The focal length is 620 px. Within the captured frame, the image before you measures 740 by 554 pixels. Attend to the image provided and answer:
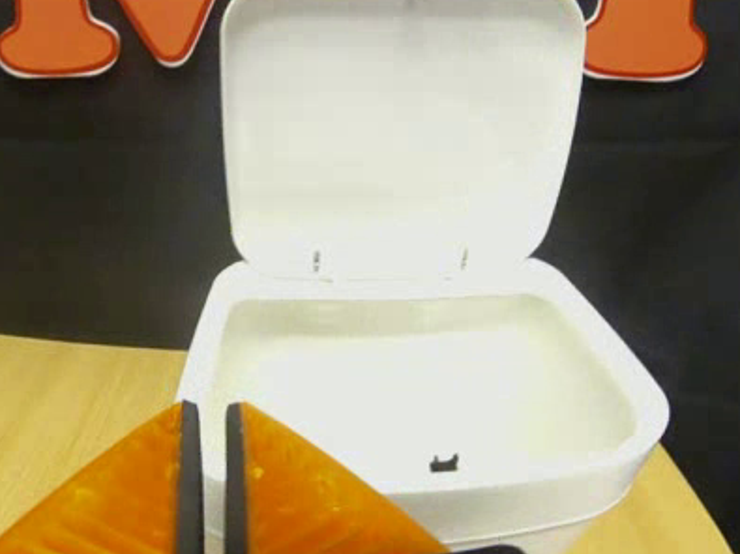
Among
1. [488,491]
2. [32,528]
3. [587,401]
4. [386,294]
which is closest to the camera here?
[32,528]

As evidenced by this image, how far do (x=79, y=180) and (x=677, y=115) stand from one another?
607mm

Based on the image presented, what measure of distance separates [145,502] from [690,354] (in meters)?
0.734

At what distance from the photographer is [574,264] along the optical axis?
634mm

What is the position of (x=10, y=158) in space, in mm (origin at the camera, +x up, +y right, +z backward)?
(122, -346, -496)

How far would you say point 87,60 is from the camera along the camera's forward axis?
0.440 metres

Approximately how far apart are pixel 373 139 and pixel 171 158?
0.911ft

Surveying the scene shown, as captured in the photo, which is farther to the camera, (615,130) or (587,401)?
(615,130)

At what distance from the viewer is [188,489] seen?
11.4 centimetres

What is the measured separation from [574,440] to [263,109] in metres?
0.254

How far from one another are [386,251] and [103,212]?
33.8cm

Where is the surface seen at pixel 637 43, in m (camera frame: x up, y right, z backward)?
(0.225, 0.270, -0.496)

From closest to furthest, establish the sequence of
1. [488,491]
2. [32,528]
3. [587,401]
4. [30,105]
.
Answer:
1. [32,528]
2. [488,491]
3. [587,401]
4. [30,105]

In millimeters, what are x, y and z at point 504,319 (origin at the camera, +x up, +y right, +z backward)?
(-31, 82, -360)

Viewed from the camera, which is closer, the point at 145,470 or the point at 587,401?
the point at 145,470

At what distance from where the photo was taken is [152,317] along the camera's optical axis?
0.636m

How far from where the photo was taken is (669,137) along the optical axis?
559 mm

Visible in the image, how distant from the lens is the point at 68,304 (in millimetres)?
619

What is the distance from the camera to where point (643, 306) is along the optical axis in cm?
65.3

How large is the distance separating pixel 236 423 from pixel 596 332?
21.5 centimetres

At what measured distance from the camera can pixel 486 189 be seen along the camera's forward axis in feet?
1.091

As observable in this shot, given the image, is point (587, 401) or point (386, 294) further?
point (386, 294)

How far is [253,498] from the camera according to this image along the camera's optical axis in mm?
113
